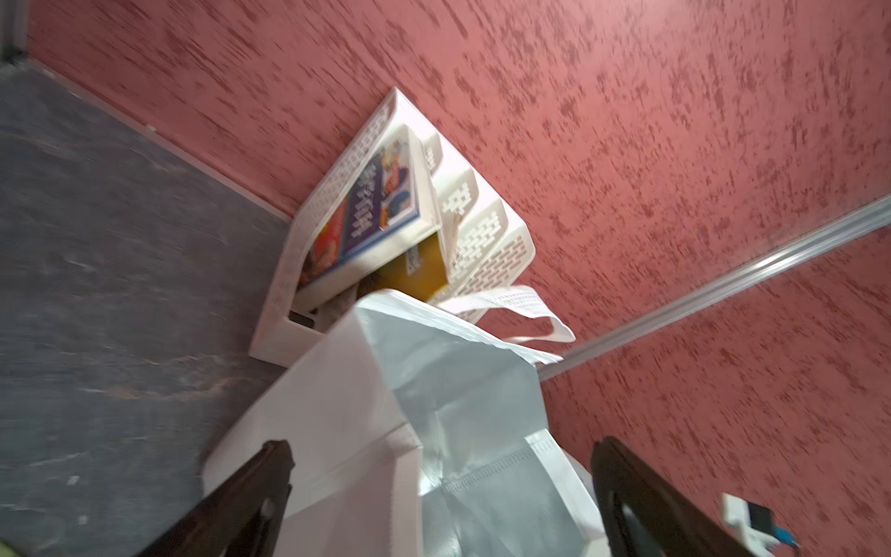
> How much more must the gripper move forward for its fingers to be level with the book at [388, 215] (centimeters)? No need to be exact. Number only.
29
> How far forward along the gripper's axis does the white perforated basket at [289, 339] sit relative to the gripper's fingertips (centimeters)? No need to be exact. Number only.
23
> Do we move right or left to line up with the white perforated basket at [289, 339]?
left
> Which way is the book at [388, 215] from the gripper, left or right?
left
